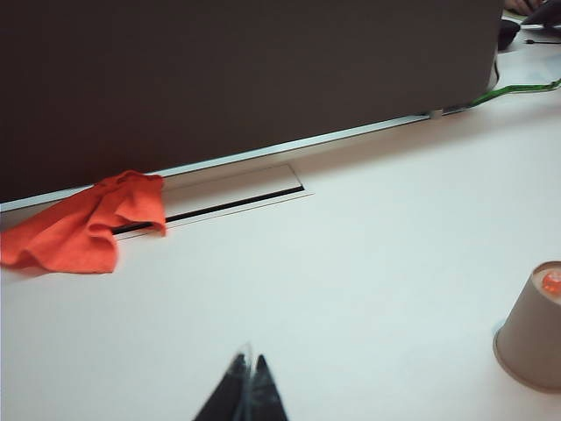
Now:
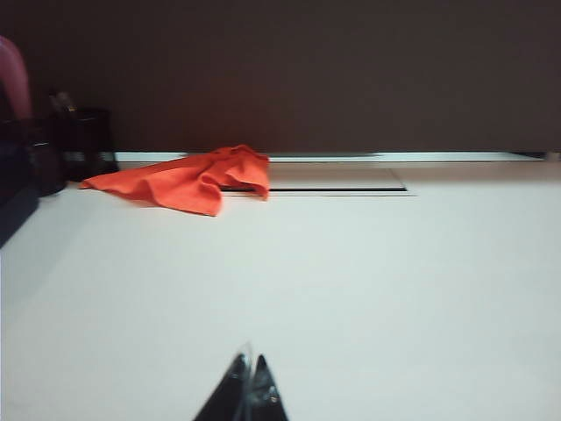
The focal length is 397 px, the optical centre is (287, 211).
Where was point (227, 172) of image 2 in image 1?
[117, 211]
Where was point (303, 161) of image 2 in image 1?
[200, 169]
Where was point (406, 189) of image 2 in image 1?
[303, 187]
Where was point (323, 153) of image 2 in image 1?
[218, 157]
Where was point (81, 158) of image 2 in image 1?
out of view
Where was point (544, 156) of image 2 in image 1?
[429, 114]
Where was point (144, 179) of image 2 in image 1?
[24, 249]
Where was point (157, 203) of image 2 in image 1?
[47, 269]
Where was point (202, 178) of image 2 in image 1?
[89, 227]
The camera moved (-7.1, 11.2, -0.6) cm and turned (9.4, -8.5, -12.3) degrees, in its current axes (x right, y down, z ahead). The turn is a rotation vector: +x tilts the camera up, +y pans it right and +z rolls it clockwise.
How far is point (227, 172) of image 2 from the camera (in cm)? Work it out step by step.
Match in image 1: (117, 211)
Lens distortion: small
With the camera's turn undone = (117, 211) rotated by (-9.4, 8.5, 12.3) degrees = (179, 246)
Disparity in y = 246 - 172 = 74 px
Pixels from centre = 246 - 211 = 35 px
Depth = (focal length · move down - pixels from centre · move ahead) / disparity = (397 · 11.2 - 35 · (-0.6)) / 74 = (4446.4 - (-21)) / 74 = 4467.4 / 74 = 60.4 cm
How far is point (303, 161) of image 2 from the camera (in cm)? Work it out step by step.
Match in image 1: (200, 169)
Lens distortion: small
With the camera's turn undone = (200, 169) rotated by (-9.4, 8.5, 12.3) degrees = (264, 223)
Disparity in y = 223 - 161 = 62 px
Pixels from centre = 223 - 211 = 12 px
Depth = (focal length · move down - pixels from centre · move ahead) / disparity = (397 · 11.2 - 12 · (-0.6)) / 62 = (4446.4 - (-7.2)) / 62 = 4453.6 / 62 = 71.8 cm
